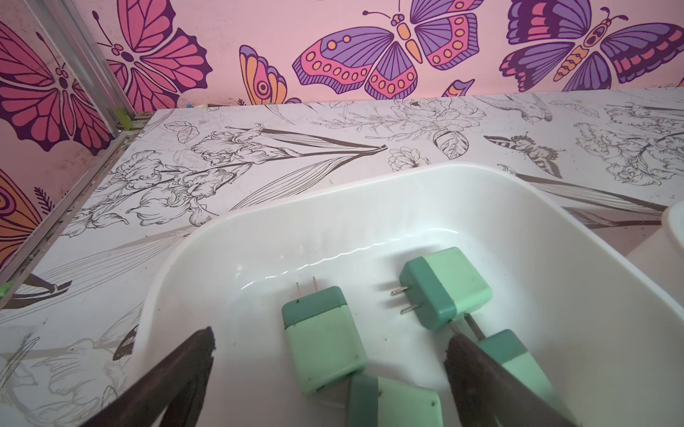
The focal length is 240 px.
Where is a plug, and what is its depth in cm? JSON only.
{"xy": [385, 402], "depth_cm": 12.0}
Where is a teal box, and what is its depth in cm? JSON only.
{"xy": [324, 340], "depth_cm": 14.0}
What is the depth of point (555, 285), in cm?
15.7
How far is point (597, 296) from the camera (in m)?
0.137
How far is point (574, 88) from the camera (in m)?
0.459
